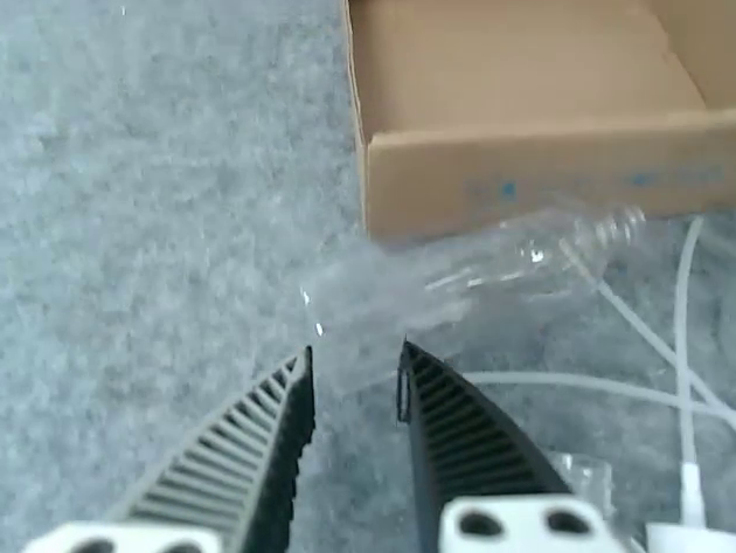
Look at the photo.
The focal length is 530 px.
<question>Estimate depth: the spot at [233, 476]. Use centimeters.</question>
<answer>8.7 cm</answer>
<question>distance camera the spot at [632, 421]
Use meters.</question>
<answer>0.175 m</answer>
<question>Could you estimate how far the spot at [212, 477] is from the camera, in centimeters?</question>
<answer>8.7 cm</answer>
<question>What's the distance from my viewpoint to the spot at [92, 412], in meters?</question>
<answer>0.185 m</answer>
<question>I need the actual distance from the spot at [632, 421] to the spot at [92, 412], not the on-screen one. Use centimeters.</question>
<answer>18.5 cm</answer>
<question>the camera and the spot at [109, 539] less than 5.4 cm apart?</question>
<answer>nope</answer>
